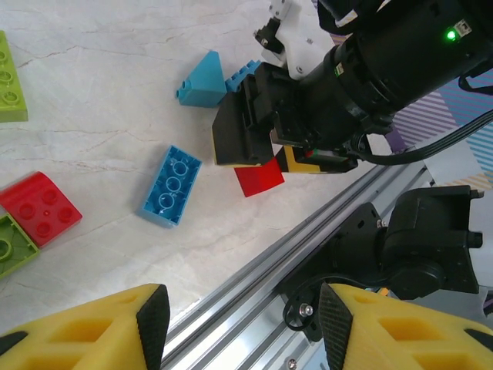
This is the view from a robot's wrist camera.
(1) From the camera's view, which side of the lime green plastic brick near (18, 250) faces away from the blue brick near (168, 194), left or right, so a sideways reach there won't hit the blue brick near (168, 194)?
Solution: Left.
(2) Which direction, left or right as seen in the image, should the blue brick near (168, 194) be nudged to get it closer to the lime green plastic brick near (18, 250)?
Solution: Left.
